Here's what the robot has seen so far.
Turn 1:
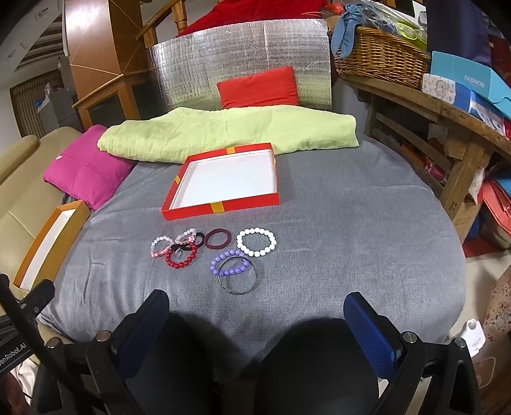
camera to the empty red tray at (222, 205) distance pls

43.1 centimeters

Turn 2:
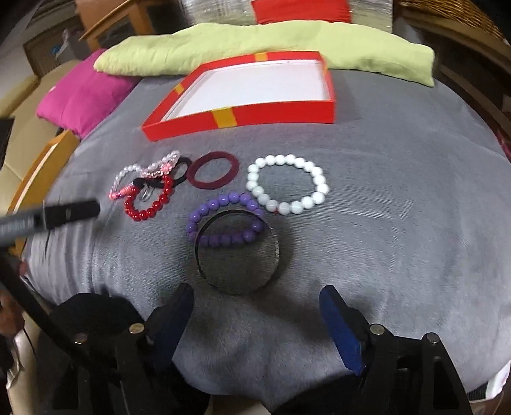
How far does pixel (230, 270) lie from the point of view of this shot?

14.5 centimeters

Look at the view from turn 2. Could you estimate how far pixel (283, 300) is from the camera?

13.0 centimeters

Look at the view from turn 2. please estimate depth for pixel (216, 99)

30.3 centimeters

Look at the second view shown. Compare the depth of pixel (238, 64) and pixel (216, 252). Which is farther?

pixel (238, 64)

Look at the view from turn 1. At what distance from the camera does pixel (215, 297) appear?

29.7 centimeters

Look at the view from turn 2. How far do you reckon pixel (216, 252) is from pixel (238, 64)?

42.8 centimeters

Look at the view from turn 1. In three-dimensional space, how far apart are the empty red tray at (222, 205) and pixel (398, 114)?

104.1 centimeters

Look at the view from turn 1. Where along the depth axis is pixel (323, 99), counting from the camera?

101.5 centimeters

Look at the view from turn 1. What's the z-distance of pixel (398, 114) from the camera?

83.5 centimeters

